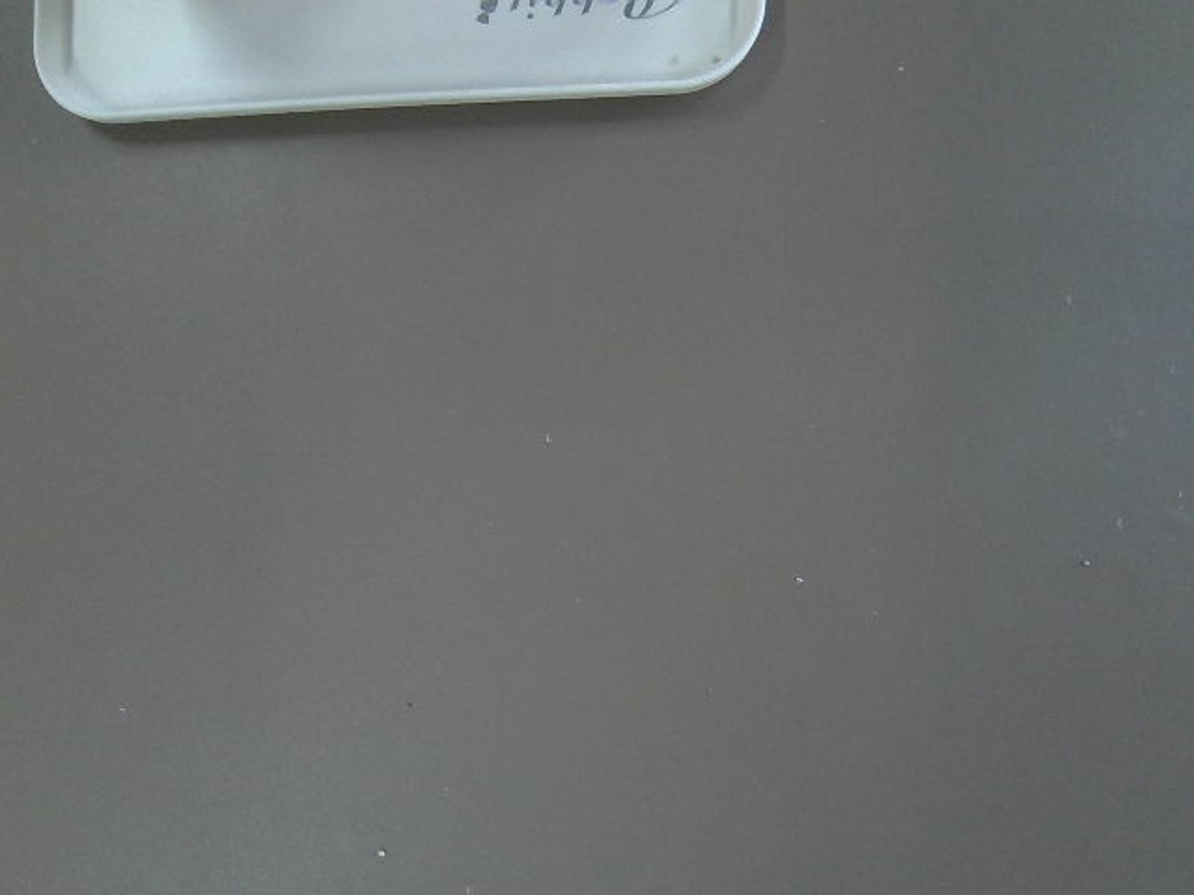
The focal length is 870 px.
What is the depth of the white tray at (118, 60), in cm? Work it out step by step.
Physical size ≈ 29.8 cm
Edge pixels: (36, 60), (739, 60)
Size in pixels = 739 - 36 = 703 px
Depth = focal length * physical size / size in pixels = 870 * 29.8 / 703 = 36.9 cm
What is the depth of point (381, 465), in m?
0.357
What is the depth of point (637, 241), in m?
0.351
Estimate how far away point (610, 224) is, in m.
0.352
